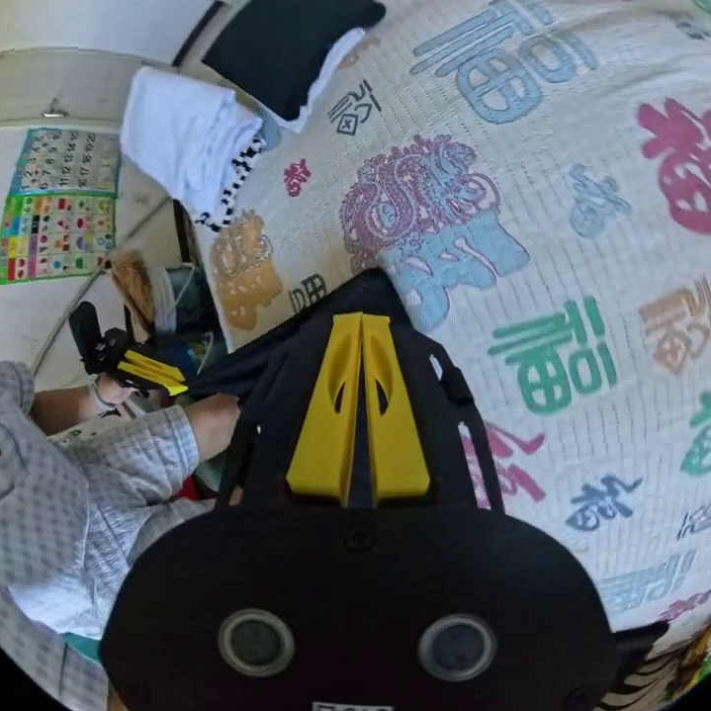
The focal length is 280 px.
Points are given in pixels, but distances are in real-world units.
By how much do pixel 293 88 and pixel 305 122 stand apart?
0.05 m

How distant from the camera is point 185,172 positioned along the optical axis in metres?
0.28

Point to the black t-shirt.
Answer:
(284, 345)

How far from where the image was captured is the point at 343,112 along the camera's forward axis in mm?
225

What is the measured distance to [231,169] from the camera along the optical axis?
303 millimetres

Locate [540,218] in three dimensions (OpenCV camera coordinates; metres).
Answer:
(0.140, -0.100, 0.164)

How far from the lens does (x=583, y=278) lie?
0.518 ft

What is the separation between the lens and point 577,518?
192 millimetres

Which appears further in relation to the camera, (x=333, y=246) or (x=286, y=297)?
(x=286, y=297)

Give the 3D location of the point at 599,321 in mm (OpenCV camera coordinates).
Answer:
(182, -20, 158)

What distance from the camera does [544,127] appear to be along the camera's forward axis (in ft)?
0.45

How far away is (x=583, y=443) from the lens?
18.1 cm

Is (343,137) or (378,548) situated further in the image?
(343,137)

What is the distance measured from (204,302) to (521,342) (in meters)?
1.17

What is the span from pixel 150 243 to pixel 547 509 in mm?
1714

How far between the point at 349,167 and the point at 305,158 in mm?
71

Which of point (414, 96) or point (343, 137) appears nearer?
point (414, 96)

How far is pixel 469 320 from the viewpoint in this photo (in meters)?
0.22
